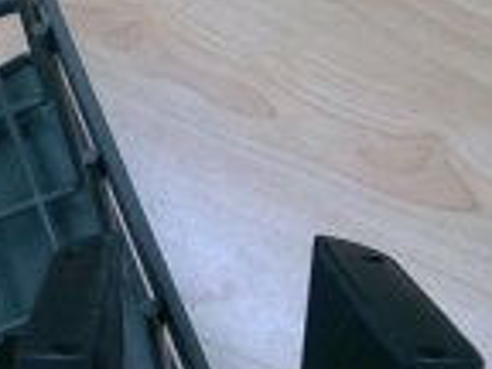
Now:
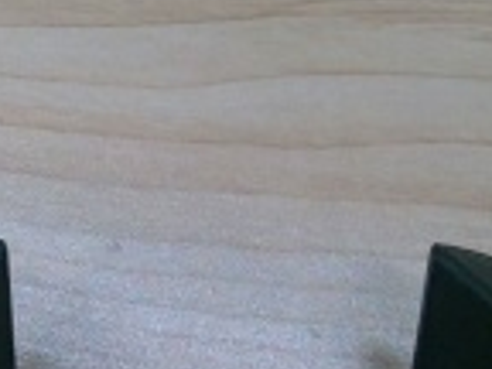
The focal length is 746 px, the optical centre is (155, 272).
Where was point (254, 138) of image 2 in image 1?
out of view
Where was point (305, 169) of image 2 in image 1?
out of view
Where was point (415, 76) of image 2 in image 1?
out of view
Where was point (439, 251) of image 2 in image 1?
on the gripper
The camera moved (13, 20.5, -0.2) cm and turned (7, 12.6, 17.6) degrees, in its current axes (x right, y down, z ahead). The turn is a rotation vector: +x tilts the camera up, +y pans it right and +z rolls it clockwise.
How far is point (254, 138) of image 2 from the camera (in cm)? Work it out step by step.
Match in image 1: out of view, so can't triangulate
Estimated depth ~ 12.8 cm
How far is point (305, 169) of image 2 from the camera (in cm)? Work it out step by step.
Match in image 1: out of view, so can't triangulate
Estimated depth ~ 12.5 cm
